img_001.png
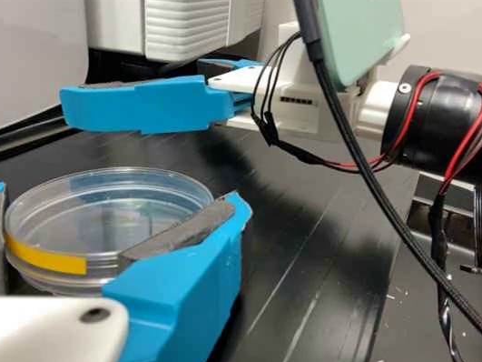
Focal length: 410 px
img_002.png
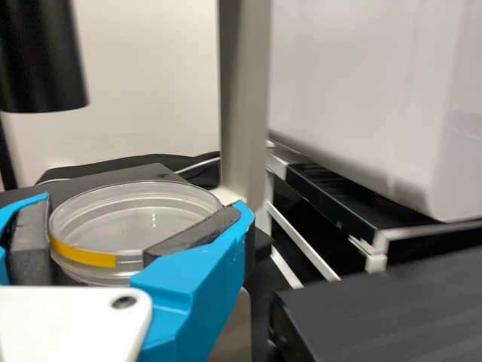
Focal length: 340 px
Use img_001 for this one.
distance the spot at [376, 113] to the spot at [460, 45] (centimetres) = 39.5
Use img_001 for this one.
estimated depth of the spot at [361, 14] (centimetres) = 19.1
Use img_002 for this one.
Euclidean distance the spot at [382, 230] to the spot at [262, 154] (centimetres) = 9.9
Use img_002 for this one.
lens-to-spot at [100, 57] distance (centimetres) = 68.9
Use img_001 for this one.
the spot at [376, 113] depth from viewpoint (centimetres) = 22.8
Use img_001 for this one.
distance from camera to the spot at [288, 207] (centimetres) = 25.0
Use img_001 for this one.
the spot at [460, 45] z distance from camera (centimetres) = 53.3
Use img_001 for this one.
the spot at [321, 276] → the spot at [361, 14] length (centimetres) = 12.5
